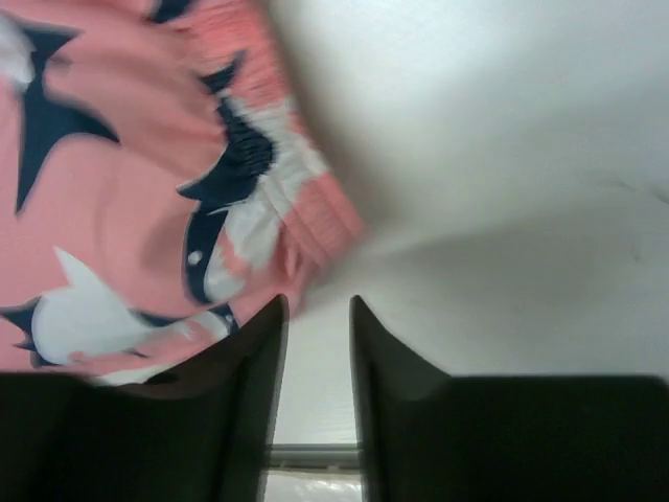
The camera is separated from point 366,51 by 163 mm.
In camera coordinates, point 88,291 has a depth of 208 mm.
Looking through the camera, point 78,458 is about 34 mm away.
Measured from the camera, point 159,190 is 177 mm away.
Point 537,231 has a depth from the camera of 174 mm.
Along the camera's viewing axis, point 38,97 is 180 mm out.
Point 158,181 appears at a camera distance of 176 mm.
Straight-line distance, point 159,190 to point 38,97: 70 mm.
